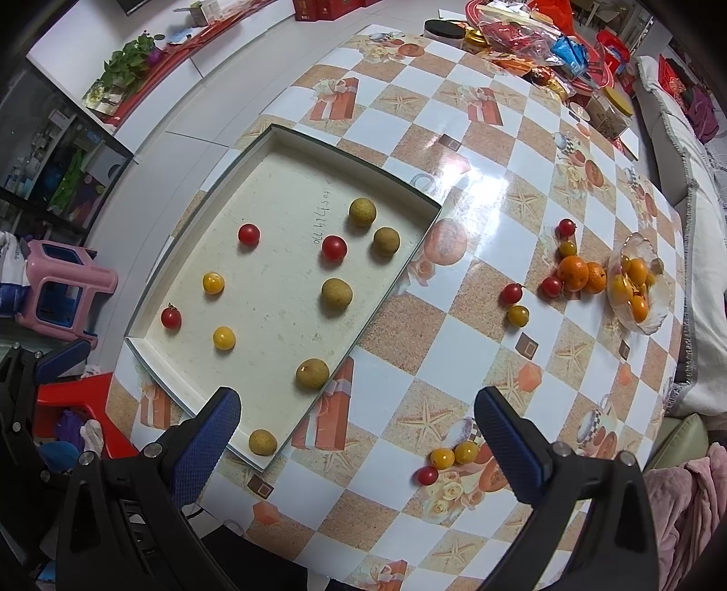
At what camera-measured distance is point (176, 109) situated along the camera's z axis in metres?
0.941

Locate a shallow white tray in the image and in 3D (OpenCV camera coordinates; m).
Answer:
(400, 186), at (0.040, -0.115, 0.240)

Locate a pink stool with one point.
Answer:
(59, 291)

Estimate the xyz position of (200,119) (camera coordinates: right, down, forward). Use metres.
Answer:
(-0.755, -0.917, 0.958)

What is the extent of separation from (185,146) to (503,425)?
4.702 ft

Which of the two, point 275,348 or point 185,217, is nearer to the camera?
point 275,348

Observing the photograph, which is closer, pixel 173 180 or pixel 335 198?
pixel 335 198

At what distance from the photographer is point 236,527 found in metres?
0.226

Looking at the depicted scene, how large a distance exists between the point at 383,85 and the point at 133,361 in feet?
1.584

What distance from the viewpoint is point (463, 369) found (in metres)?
0.243

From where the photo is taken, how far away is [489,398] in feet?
0.312

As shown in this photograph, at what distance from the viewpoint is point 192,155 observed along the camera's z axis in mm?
930

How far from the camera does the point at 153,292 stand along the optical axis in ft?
0.787

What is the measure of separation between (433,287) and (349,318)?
8.3 cm

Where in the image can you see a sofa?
(700, 191)

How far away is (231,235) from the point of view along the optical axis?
264mm

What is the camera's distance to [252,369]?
247 mm

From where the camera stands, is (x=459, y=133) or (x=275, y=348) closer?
(x=275, y=348)

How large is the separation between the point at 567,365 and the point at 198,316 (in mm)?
395

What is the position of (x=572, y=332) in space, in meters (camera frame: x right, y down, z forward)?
(0.237, 0.024, 0.241)
